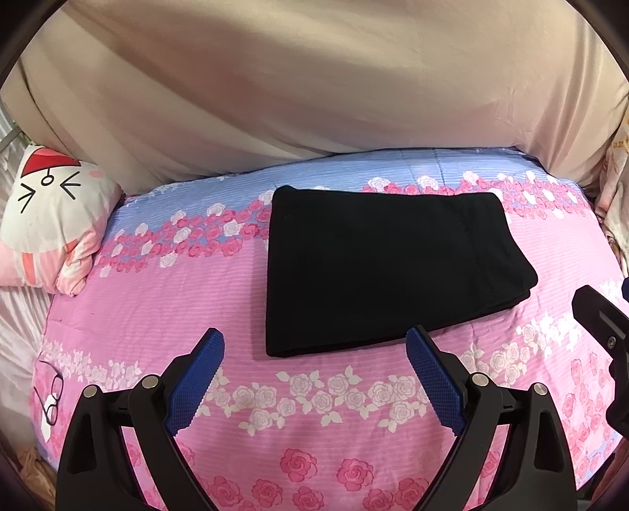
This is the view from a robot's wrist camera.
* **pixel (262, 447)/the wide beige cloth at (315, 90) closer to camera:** Pixel (262, 447)
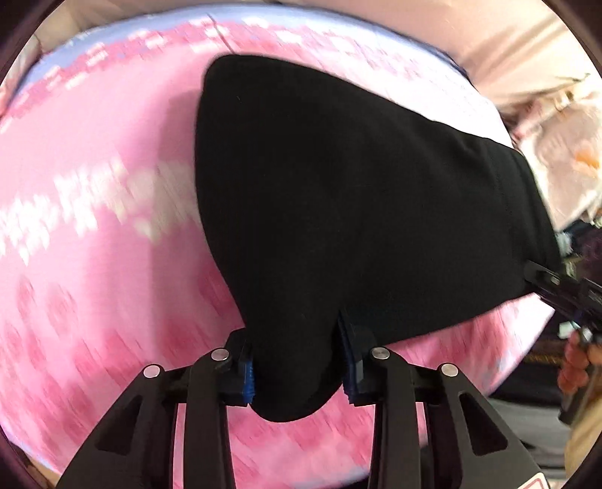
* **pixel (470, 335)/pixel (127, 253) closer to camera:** Pixel (127, 253)
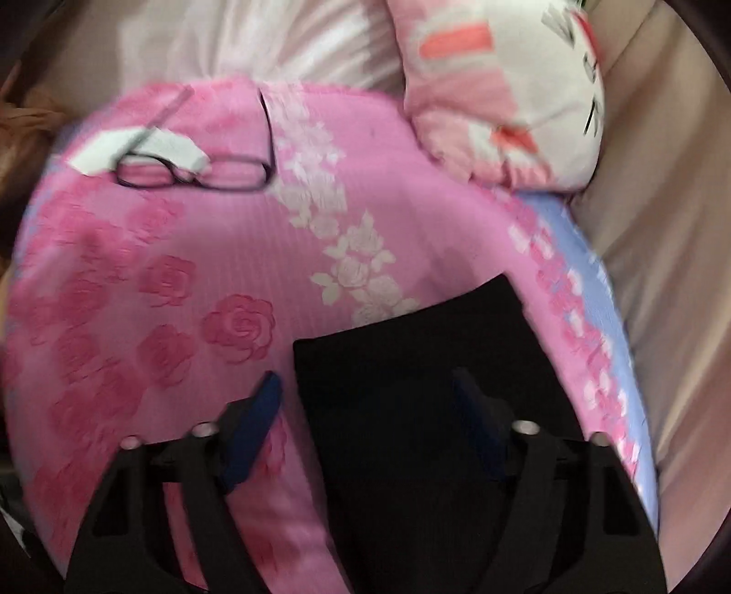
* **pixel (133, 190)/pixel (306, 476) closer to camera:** Pixel (306, 476)
